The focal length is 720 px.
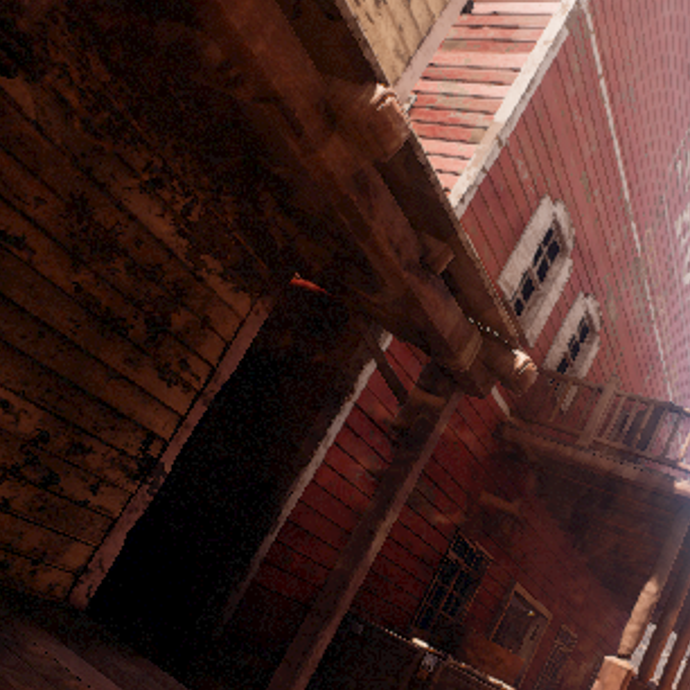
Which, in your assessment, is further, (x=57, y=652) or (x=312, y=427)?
(x=312, y=427)

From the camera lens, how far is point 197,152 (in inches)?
204

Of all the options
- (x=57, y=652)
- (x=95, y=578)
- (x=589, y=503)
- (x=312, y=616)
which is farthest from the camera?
(x=589, y=503)

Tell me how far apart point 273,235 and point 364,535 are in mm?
2512

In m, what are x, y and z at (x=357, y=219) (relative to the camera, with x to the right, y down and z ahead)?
(0.08, -0.55, 3.42)

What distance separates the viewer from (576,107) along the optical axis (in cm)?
907

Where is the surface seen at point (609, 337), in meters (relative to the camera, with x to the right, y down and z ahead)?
(4.47, -0.13, 11.70)

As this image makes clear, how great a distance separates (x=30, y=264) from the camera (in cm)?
455

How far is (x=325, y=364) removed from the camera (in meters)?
7.32

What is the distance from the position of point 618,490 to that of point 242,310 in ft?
18.7

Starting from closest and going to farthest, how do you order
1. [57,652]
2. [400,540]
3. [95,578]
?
1. [57,652]
2. [95,578]
3. [400,540]

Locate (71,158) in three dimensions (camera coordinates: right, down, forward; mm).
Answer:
(-1495, -1006, 4625)

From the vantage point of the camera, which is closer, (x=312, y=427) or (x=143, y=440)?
(x=143, y=440)

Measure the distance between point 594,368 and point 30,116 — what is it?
9.27m

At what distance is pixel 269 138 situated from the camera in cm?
462

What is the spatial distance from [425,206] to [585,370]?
27.3 feet

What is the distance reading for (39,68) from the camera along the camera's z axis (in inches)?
174

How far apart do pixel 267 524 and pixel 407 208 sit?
375 centimetres

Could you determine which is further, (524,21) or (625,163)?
(625,163)

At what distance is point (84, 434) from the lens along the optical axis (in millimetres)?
5002

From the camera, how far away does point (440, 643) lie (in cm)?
881

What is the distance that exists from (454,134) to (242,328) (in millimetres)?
3888

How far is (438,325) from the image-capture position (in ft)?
13.2
